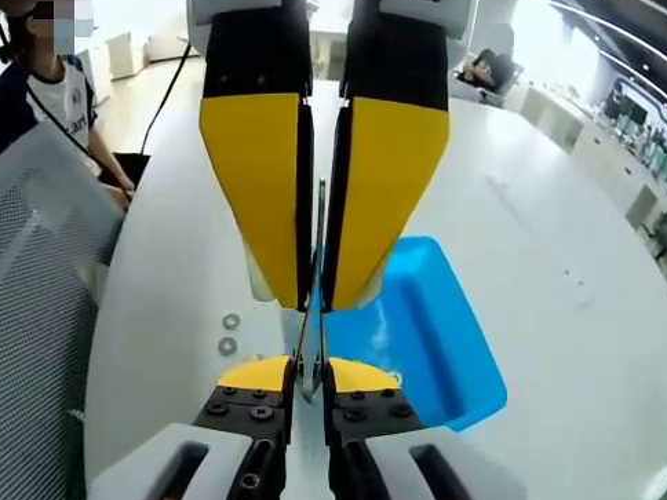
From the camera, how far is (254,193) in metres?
0.056

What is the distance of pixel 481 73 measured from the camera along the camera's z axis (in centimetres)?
178.0

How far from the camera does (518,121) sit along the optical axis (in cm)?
82.6

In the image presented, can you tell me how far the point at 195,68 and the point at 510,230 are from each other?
3801 millimetres

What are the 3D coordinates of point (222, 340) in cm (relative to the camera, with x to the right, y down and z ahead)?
(-9.0, 7.6, 22.0)

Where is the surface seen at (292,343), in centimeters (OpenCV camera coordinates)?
(-3.3, 7.8, 23.1)

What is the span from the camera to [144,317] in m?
0.216

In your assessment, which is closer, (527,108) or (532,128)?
(532,128)

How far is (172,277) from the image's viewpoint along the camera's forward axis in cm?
25.0

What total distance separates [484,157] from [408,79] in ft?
1.917

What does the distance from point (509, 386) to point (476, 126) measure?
0.664 metres

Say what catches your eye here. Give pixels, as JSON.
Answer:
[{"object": "person", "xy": [62, 84]}]

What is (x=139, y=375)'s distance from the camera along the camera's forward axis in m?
0.182

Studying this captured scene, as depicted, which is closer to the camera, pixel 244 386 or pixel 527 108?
pixel 244 386

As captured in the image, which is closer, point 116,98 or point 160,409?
point 160,409

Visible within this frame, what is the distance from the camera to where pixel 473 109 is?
0.775 meters

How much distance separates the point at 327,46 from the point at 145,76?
244.5 cm

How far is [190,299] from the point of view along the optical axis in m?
0.239
